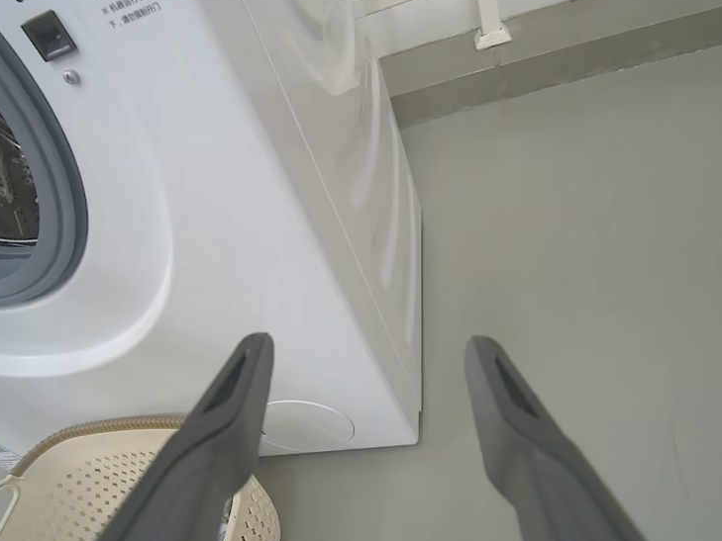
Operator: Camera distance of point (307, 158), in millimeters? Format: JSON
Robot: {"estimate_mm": 307}
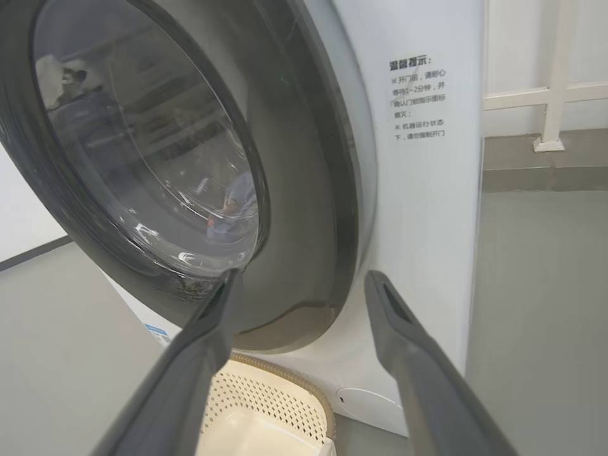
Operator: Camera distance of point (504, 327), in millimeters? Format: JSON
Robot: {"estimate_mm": 528}
